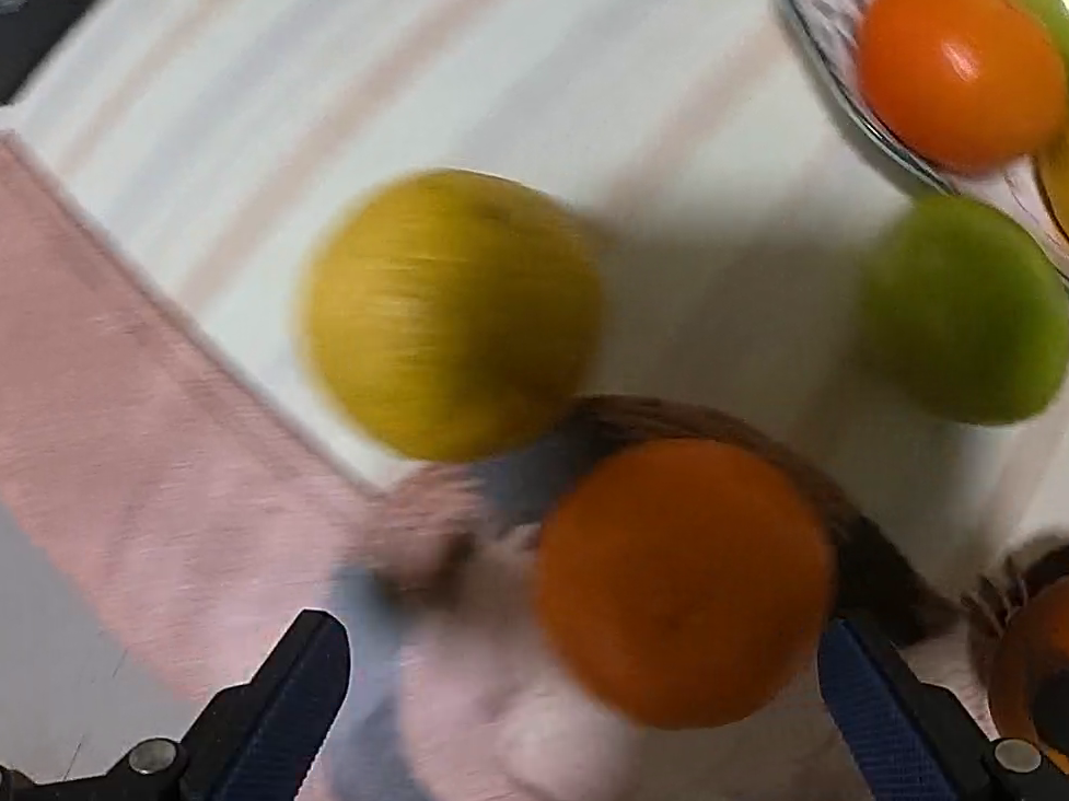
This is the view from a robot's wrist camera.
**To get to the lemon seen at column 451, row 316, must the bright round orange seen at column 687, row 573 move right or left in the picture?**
left

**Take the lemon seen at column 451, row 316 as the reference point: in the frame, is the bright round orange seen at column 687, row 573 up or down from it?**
down

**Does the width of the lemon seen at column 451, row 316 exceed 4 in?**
No

